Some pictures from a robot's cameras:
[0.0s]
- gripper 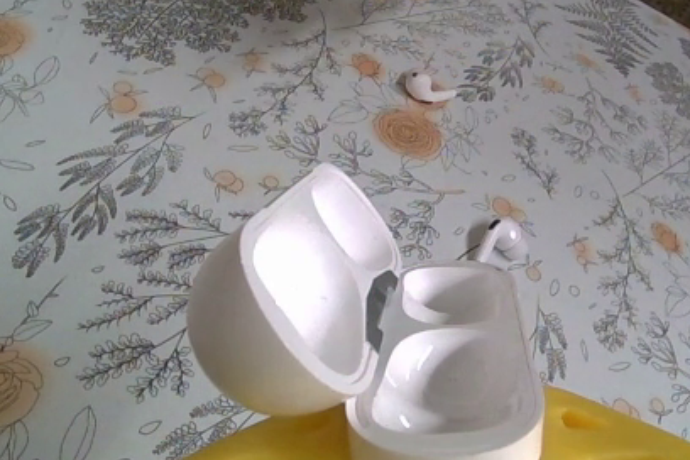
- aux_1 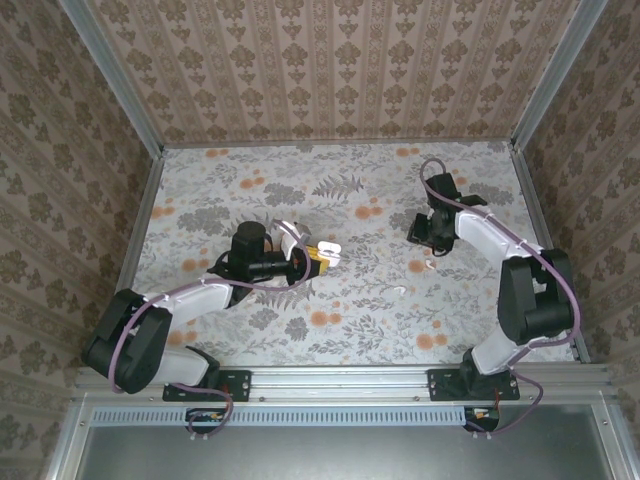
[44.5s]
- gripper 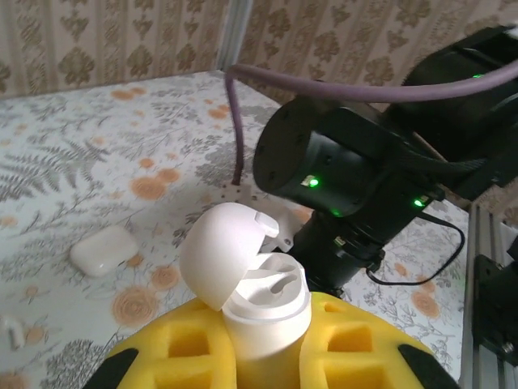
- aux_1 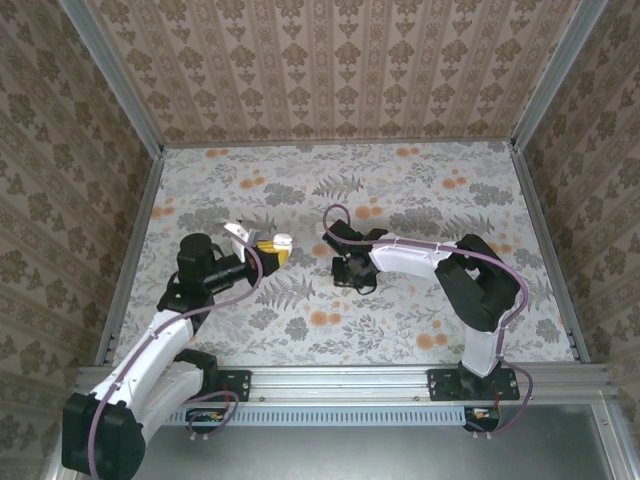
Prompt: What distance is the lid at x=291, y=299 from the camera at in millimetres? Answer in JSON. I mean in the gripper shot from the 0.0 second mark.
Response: {"estimate_mm": 72}

